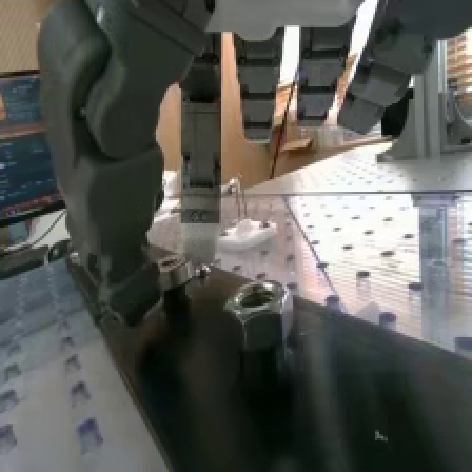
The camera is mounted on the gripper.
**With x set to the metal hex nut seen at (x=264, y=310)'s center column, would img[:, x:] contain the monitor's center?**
no

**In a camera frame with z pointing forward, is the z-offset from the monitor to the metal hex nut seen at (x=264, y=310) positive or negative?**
negative

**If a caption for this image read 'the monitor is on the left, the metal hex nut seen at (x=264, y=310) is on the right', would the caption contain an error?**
no

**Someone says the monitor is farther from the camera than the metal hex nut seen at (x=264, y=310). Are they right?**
yes

